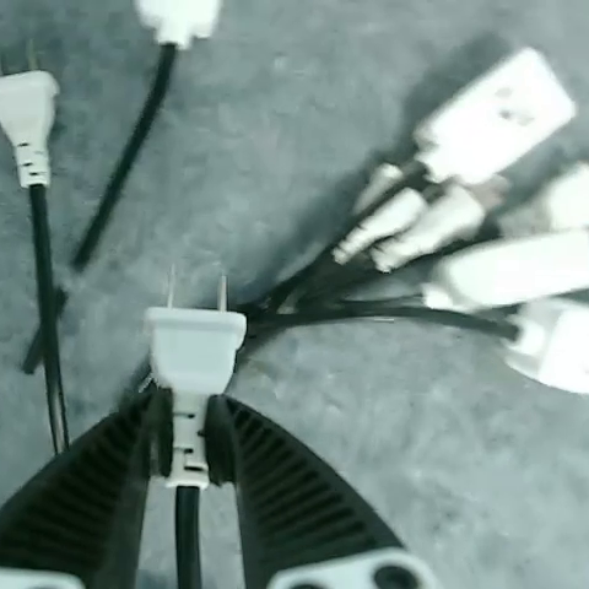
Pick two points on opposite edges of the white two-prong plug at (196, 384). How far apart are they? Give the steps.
Real size ≈ 4.0 cm
Endpoints: (196, 309), (196, 486)
Size in the image = 486 − 309 = 177 px
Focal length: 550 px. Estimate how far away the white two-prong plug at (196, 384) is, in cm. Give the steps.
Depth = focal length × real size / size in the image = 550 × 4.0 / 177 = 12.4 cm
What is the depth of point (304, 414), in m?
0.213
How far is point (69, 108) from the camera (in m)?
0.205
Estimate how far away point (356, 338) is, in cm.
21.3
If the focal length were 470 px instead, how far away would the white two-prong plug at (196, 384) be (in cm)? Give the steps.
Depth = focal length × real size / size in the image = 470 × 4.0 / 177 = 10.6 cm
